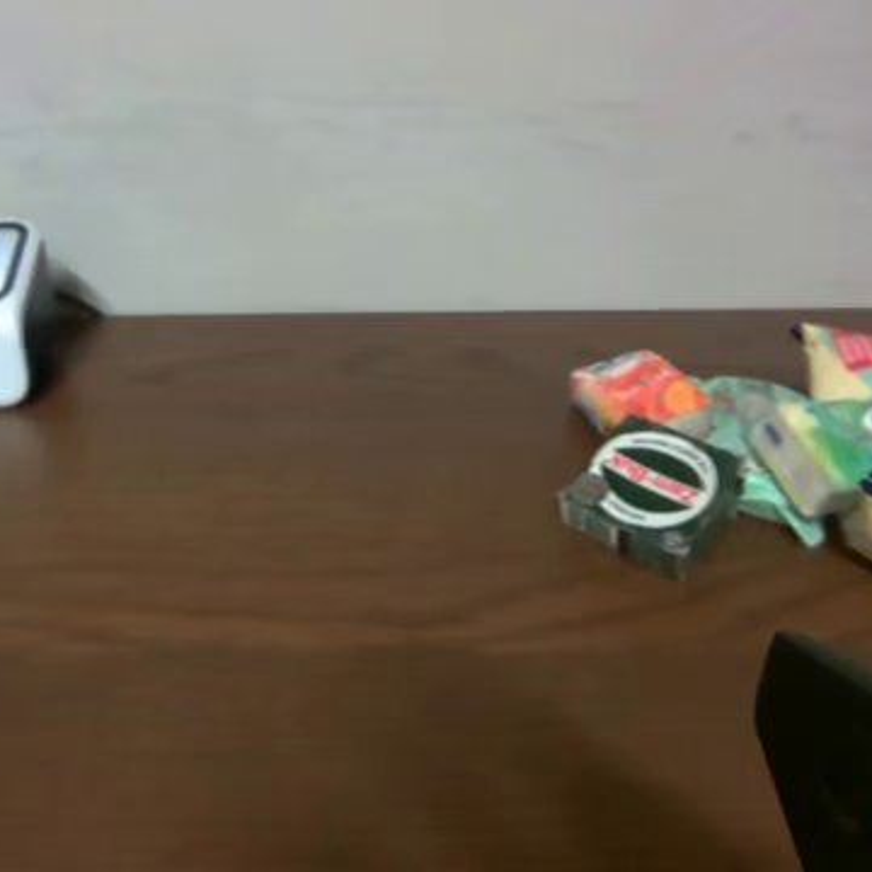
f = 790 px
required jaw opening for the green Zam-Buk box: 6.4 centimetres
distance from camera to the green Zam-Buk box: 36.0 centimetres
